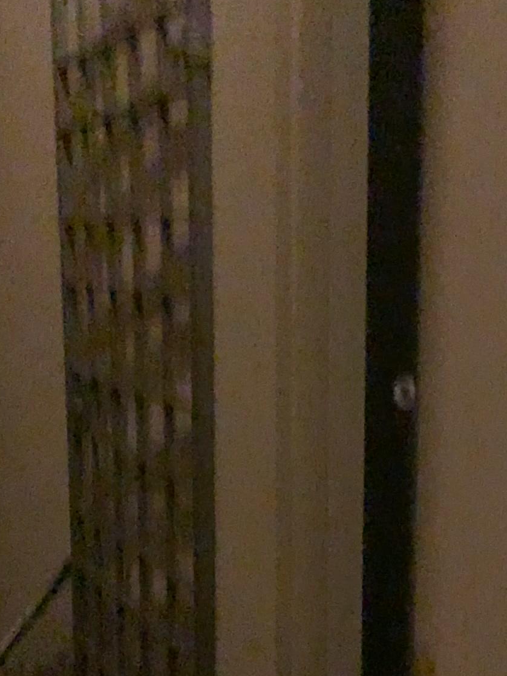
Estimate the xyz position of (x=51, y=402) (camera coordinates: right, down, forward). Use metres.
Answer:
(-0.83, 0.27, 4.04)

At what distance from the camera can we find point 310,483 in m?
1.56

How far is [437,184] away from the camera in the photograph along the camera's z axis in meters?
1.69

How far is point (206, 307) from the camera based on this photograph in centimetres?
178

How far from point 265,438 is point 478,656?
0.70 m

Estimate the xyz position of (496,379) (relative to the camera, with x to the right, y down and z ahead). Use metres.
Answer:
(0.47, 0.08, 1.85)

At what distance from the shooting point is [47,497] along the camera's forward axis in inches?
164

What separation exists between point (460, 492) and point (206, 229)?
69 cm

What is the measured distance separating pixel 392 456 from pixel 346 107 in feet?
1.76

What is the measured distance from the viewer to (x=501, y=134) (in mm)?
1790

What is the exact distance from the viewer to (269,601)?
65.3 inches

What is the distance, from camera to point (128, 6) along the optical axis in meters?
2.14

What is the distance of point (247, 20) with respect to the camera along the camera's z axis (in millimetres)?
1586

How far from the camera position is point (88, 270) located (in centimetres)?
259

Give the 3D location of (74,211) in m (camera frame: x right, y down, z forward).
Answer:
(-0.46, -0.33, 2.58)
